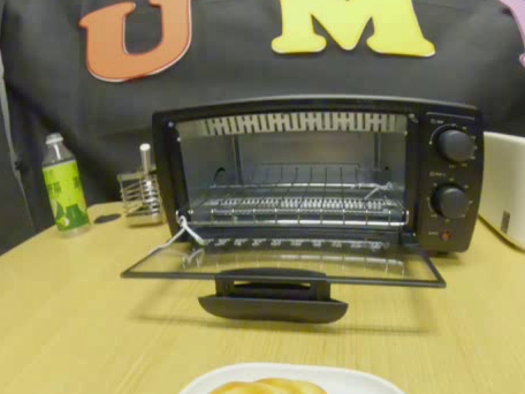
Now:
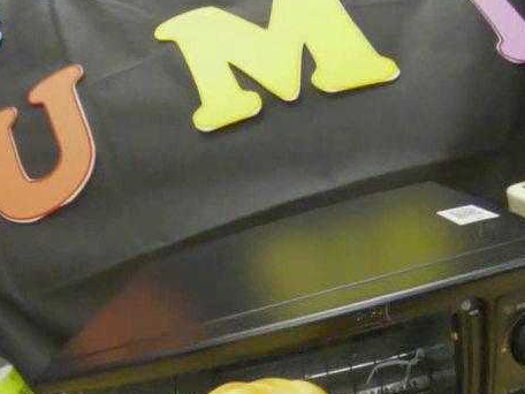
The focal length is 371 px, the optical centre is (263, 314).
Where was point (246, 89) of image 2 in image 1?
[318, 34]
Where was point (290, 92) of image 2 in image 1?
[348, 44]
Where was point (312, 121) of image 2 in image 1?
[359, 66]
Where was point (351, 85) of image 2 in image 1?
[395, 52]
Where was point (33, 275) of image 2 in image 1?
[98, 123]
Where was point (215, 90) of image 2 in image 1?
[295, 28]
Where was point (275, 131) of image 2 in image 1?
[330, 65]
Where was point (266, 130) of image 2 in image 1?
[323, 63]
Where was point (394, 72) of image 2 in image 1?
[430, 51]
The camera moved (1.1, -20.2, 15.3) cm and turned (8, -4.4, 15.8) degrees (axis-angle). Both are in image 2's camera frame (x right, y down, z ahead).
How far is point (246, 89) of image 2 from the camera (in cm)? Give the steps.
In image 1: (318, 34)
Lens distortion: too large to triangulate
Depth ≈ 48.2 cm
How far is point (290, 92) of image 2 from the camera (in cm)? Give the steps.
In image 1: (348, 44)
Lens distortion: too large to triangulate
Depth ≈ 47.8 cm
